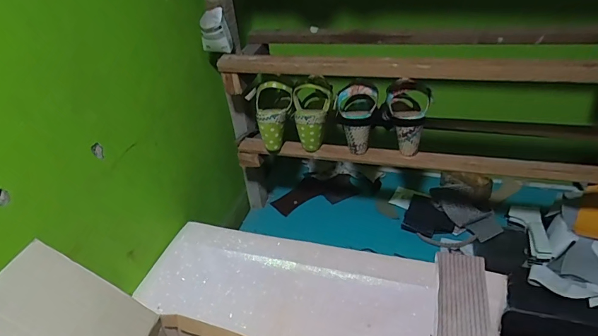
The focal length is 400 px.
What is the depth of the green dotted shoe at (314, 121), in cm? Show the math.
Opposite edges: (312, 83), (312, 152)
Physical size parallel to the image plane ≈ 14.3 cm
Size in pixels = 152 - 83 = 69 px
Distance from the camera = focal length * physical size / size in pixels = 400 * 14.3 / 69 = 82.9 cm
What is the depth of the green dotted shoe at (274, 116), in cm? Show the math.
Opposite edges: (274, 80), (271, 153)
Physical size parallel to the image plane ≈ 15.2 cm
Size in pixels = sqrt((274 - 271)^2 + (153 - 80)^2) = 73 px
Distance from the camera = focal length * physical size / size in pixels = 400 * 15.2 / 73 = 83.3 cm
